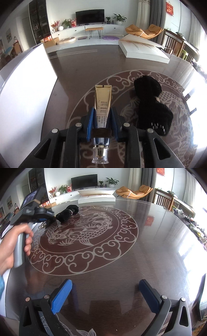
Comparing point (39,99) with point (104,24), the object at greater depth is point (104,24).
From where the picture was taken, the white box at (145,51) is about 22.2 centimetres away.
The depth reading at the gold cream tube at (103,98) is 11.6 centimetres.
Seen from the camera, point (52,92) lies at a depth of 15.5 centimetres.
